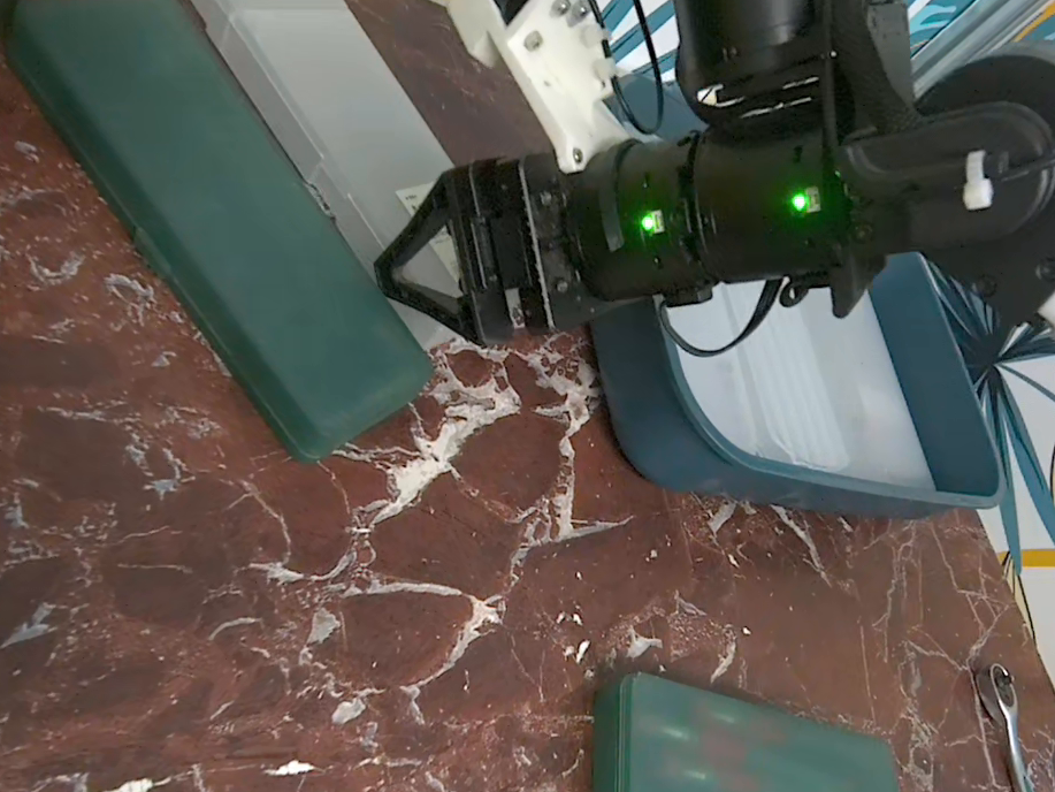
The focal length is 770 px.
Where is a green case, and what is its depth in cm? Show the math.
Position in the image: (114, 58)
Opposite edges: (143, 252), (284, 154)
Span in pixels = sqrt((284 - 143)**2 + (252 - 154)**2) = 172 px
True span ~ 7.4 cm
Distance = focal length * true span / span in pixels = 770 * 7.4 / 172 = 33.1 cm
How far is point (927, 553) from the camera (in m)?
0.62
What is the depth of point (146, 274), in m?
0.31
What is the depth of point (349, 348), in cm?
32.5
